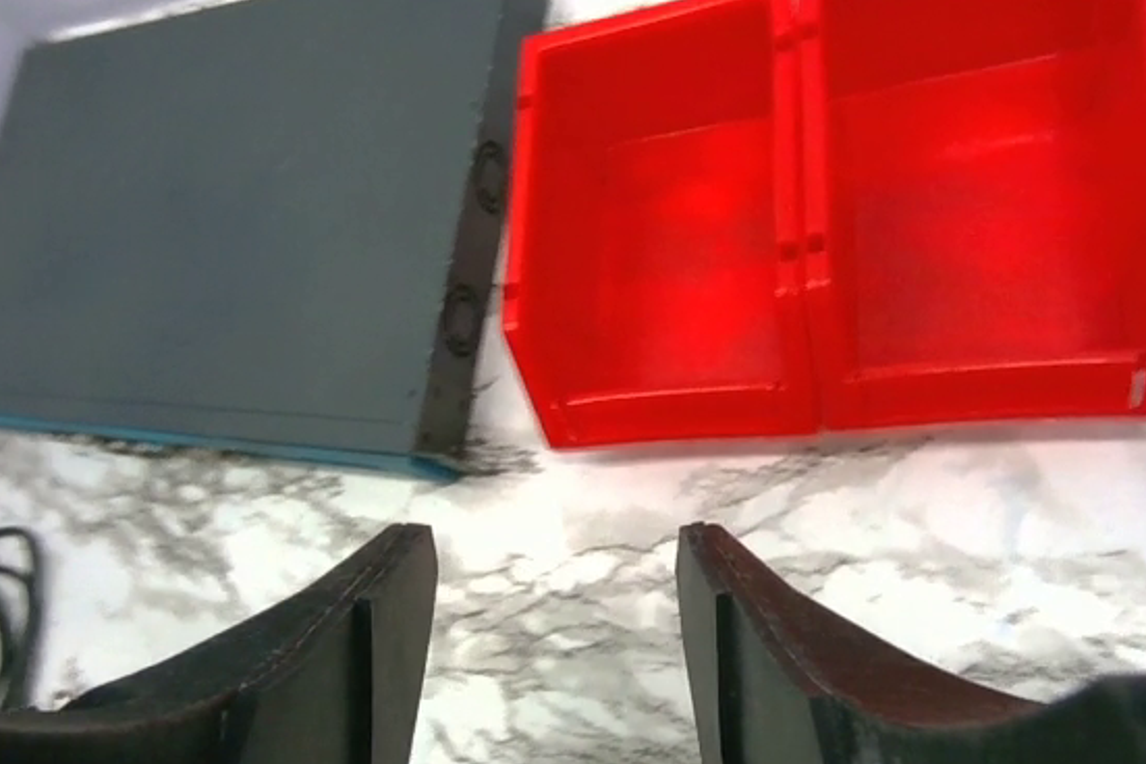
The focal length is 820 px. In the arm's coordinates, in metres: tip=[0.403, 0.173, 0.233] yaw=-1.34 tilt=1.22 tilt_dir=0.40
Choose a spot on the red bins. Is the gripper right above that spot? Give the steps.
Red bins: at (657, 403)
Going straight down, the gripper lands at: (790, 630)
Error right in the picture ≈ -0.037 m
Error up in the picture ≈ 0.090 m
Picture right, in the arm's axes = (cos(yaw), sin(yaw)) = (cos(-1.34), sin(-1.34)) = (0.229, -0.973)
Picture up, in the arm's axes = (-sin(yaw), cos(yaw)) = (0.973, 0.229)
Move = error right × picture right + error up × picture up = -0.037 × (0.229, -0.973) + 0.090 × (0.973, 0.229) = (0.079, 0.057) m
Target = tip + move = (0.403, 0.173) + (0.079, 0.057) = (0.482, 0.230) m
Length of the move = √(0.079² + 0.057²) = 0.097 m
Lined up (within 0.02 m)? 0.097 ≥ 0.02, so no
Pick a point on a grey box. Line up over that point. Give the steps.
Grey box: at (231, 248)
Going straight down, the gripper lands at: (790, 630)
Error right in the picture ≈ -0.290 m
Error up in the picture ≈ 0.223 m
Picture right, in the arm's axes = (cos(yaw), sin(yaw)) = (cos(-1.34), sin(-1.34)) = (0.229, -0.973)
Picture up, in the arm's axes = (-sin(yaw), cos(yaw)) = (0.973, 0.229)
Move = error right × picture right + error up × picture up = -0.290 × (0.229, -0.973) + 0.223 × (0.973, 0.229) = (0.151, 0.333) m
Target = tip + move = (0.403, 0.173) + (0.151, 0.333) = (0.554, 0.506) m
Length of the move = √(0.151² + 0.333²) = 0.366 m
Lined up to begin with (within 0.02 m)? 0.366 ≥ 0.02, so no
